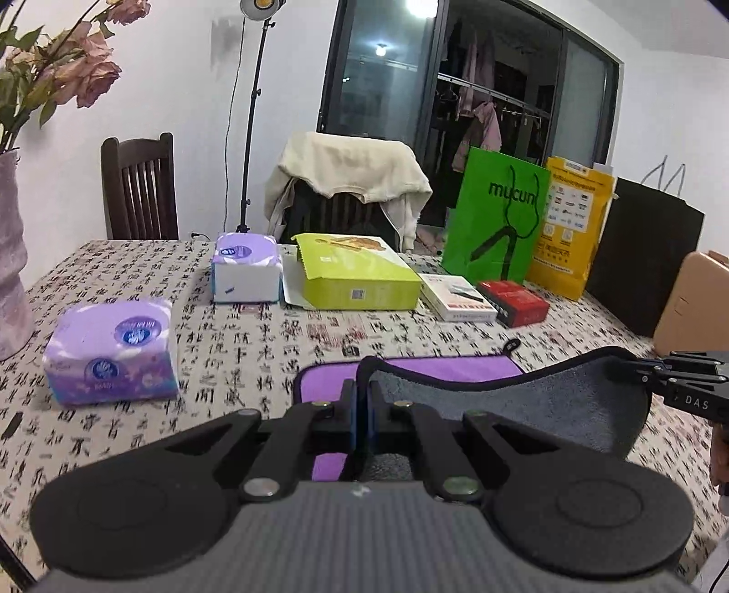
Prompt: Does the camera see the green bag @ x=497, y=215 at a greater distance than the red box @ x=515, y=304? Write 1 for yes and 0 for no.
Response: 1

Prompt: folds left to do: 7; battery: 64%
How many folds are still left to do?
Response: There are 7 folds left to do.

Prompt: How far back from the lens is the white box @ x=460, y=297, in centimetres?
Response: 54.4 centimetres

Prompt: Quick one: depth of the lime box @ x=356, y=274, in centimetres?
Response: 48.3 centimetres

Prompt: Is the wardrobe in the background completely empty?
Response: No, clothes hang in it.

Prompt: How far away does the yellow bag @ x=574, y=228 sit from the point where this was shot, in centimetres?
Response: 64.1 centimetres

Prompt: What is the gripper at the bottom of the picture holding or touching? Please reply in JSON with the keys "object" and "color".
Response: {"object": "piece of fabric with dark edging", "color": "grey"}

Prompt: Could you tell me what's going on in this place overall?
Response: A robot gripper is at a table with a patterned cloth, where a piece of fabric is stretched out toward a second gripper on the right. Various boxes, packets and upright bags are arranged around the table, with a vase of flowers on the left. Behind it are chairs and a wardrobe with clothes hanging inside.

